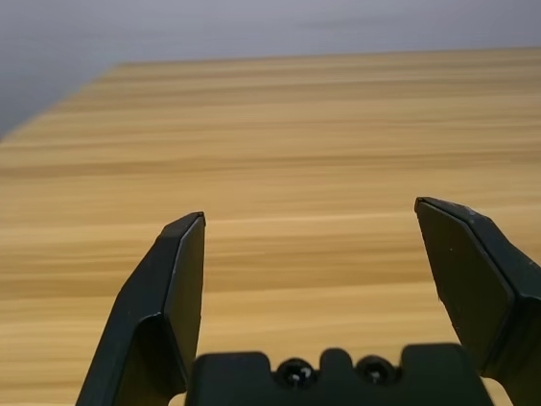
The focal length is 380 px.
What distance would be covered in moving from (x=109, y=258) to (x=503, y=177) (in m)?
0.36

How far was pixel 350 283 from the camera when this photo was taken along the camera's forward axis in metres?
0.26

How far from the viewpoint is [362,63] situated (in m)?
0.73

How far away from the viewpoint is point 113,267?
26.7 centimetres

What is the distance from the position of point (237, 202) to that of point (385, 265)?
143mm

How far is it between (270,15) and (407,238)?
60.5 centimetres

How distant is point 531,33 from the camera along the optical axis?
2.527 feet

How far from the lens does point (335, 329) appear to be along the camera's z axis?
228 millimetres

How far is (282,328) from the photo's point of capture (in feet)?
0.75

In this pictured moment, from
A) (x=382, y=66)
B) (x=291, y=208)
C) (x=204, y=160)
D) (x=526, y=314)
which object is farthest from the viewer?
(x=382, y=66)

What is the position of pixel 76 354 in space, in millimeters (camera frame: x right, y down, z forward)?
(-107, 84, 207)

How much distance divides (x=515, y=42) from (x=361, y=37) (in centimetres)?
31.9

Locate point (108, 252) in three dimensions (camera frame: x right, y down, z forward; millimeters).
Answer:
(-121, 37, 281)

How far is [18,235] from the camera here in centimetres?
29.9

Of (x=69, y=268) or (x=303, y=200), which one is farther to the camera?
(x=303, y=200)

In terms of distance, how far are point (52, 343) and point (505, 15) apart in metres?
0.92

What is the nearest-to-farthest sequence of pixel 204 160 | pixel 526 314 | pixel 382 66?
pixel 526 314
pixel 204 160
pixel 382 66

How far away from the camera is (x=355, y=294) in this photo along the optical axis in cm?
25.3

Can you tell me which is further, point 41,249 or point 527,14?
point 527,14

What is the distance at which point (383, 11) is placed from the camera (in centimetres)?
74.4

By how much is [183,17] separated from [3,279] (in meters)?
0.64

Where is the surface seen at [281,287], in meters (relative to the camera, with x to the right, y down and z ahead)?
(0.007, 0.057, 0.259)

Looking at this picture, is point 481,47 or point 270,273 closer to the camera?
point 270,273
